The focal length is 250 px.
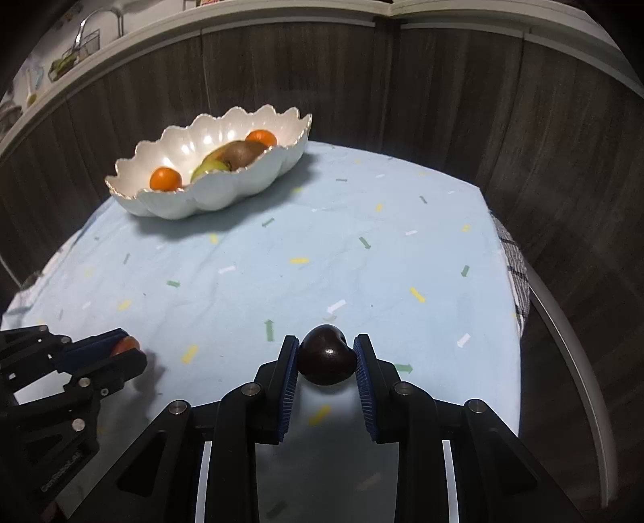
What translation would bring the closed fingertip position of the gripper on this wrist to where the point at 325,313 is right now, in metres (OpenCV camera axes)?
(-0.001, -0.012, 0.041)

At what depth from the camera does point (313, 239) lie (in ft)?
0.724

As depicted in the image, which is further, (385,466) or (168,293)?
(168,293)

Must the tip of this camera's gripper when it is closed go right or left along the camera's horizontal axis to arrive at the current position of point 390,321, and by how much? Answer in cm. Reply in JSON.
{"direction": "right", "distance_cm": 4.4}

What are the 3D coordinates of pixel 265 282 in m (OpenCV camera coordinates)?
(-0.046, 0.004, 0.189)

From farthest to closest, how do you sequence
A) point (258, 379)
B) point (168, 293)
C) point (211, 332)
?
point (168, 293)
point (211, 332)
point (258, 379)

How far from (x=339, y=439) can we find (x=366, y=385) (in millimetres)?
58

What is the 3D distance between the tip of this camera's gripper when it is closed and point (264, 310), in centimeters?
6.4

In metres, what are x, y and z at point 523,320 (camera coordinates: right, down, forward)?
(0.173, 0.038, 0.164)

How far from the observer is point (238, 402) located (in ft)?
0.230

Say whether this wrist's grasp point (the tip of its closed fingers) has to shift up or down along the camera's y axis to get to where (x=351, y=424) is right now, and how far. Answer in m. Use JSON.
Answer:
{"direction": "down", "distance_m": 0.046}

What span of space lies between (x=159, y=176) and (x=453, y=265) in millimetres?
337

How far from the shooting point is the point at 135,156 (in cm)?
26.2

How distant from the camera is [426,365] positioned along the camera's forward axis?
143mm

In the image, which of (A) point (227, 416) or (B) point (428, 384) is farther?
(B) point (428, 384)

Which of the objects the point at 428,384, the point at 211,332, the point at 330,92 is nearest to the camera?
the point at 428,384

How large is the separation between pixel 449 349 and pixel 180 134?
0.475 m

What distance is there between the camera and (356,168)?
316 millimetres

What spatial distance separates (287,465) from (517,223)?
0.389 m

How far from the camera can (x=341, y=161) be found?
33.0 cm

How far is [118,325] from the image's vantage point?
156 millimetres

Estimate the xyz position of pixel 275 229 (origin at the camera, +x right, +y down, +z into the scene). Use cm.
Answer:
(-4.8, -4.7, 23.1)

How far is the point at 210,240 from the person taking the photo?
22.3 centimetres

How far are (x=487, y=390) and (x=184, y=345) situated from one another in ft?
0.688

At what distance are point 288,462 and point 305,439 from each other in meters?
0.017

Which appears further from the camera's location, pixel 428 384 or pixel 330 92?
pixel 330 92

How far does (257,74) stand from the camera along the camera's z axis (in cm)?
40.0
